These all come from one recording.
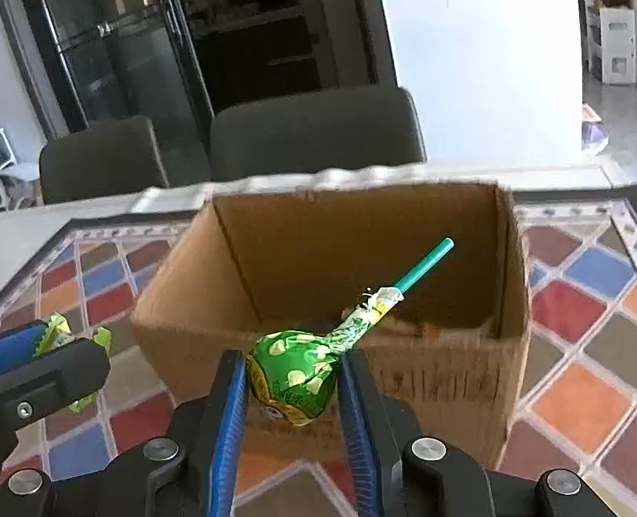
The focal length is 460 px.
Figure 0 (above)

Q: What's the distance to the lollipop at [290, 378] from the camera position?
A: Approximately 10.6 cm.
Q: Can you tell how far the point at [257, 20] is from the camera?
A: Approximately 306.7 cm.
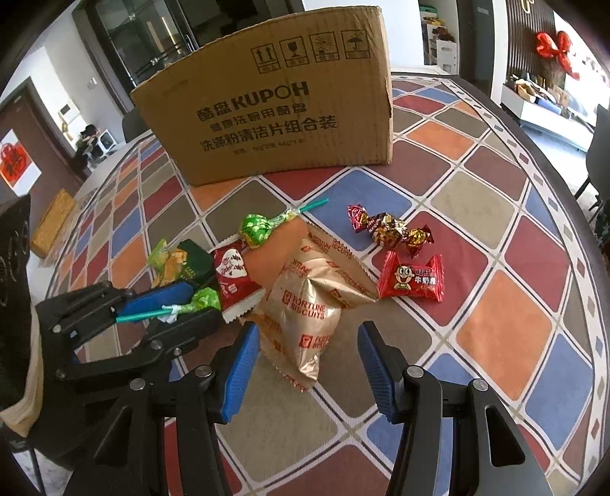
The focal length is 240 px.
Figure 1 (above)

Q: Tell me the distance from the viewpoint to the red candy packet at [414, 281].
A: Approximately 12.7 cm.
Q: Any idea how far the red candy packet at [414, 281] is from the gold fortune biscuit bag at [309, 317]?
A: Approximately 6.5 cm.
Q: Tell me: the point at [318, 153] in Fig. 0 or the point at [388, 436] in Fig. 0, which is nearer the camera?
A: The point at [388, 436] in Fig. 0.
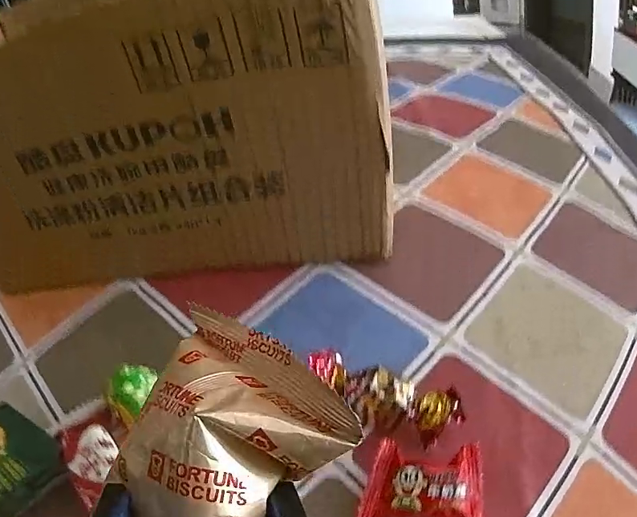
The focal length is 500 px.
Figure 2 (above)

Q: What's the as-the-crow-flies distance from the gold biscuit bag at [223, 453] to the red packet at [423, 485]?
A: Approximately 8.0 cm.
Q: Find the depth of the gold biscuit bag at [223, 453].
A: Approximately 9.8 cm.
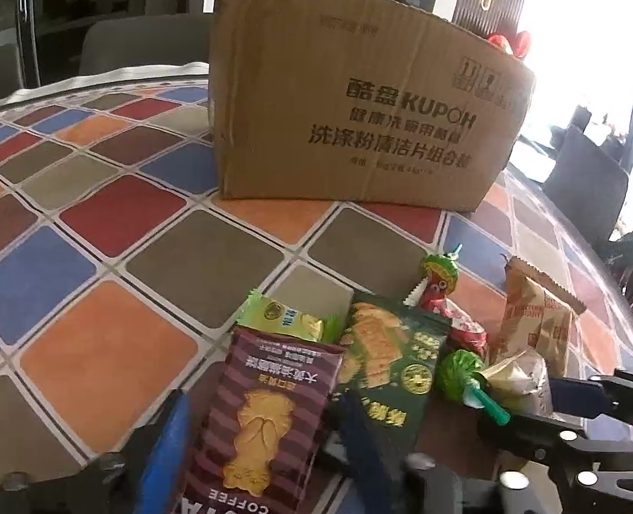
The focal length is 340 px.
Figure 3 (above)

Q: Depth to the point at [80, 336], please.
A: Approximately 12.5 cm.
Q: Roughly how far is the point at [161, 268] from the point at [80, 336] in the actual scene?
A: Approximately 5.7 cm.
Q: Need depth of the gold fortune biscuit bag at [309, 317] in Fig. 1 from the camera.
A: Approximately 10.9 cm.
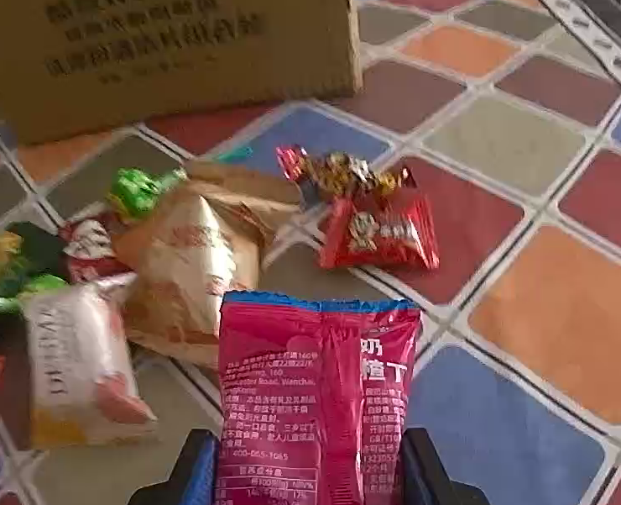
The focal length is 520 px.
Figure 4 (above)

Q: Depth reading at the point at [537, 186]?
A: Approximately 21.8 cm.
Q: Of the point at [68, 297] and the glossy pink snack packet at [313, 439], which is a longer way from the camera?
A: The point at [68, 297].
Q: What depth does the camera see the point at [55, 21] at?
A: Approximately 24.3 cm.
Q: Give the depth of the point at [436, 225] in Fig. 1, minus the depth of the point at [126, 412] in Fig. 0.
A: -23.5 cm.
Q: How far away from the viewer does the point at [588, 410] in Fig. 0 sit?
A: Approximately 29.6 cm.
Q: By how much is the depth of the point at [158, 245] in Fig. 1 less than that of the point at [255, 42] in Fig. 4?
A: 5.4 cm.
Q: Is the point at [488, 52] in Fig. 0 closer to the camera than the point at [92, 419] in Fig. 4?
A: No.
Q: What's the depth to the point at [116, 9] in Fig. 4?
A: Approximately 24.1 cm.
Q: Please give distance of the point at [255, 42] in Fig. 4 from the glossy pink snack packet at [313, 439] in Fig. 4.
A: Approximately 21.8 cm.
